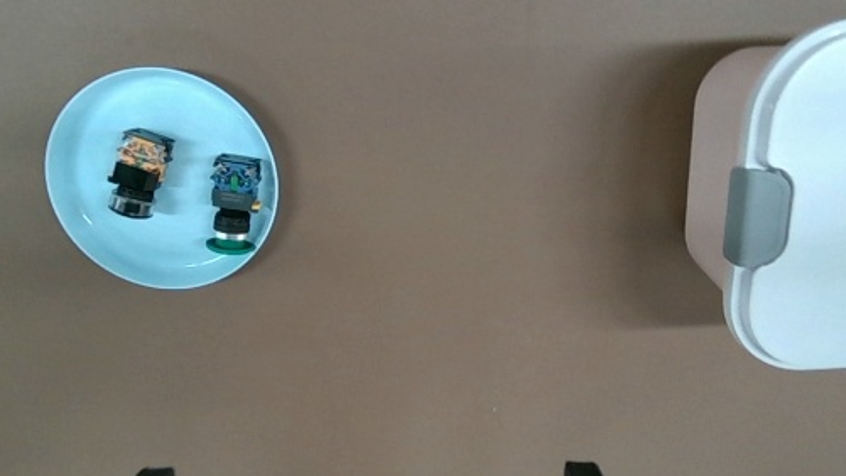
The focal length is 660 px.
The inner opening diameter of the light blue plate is 17.3 cm.
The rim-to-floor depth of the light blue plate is 1.4 cm.
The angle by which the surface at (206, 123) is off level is 3 deg.
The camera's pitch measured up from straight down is 19 deg.
